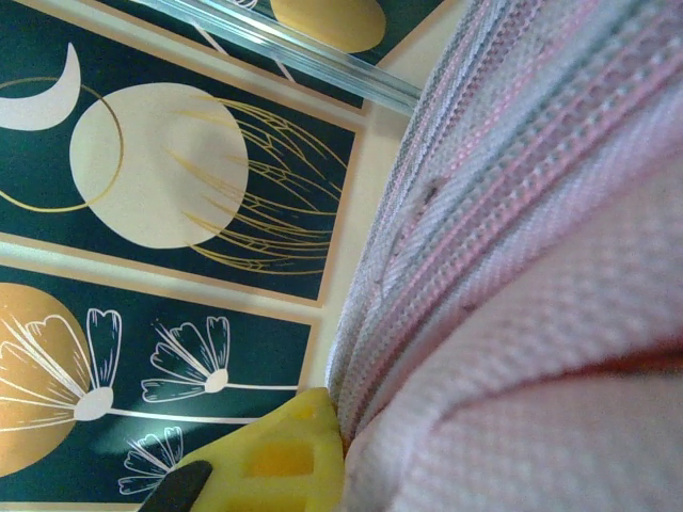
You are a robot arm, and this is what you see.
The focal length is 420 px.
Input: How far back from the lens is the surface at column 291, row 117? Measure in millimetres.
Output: 709 millimetres from the camera.
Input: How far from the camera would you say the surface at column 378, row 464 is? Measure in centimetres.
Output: The surface at column 378, row 464 sits about 6.2 centimetres away.
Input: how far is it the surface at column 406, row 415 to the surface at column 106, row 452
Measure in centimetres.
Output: Around 69.2 centimetres.
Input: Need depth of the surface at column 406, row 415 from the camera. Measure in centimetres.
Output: Close to 6.1 centimetres.
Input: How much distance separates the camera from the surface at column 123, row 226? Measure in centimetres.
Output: It's 61.4 centimetres away.
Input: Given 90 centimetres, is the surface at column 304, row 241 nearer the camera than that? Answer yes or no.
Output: Yes.
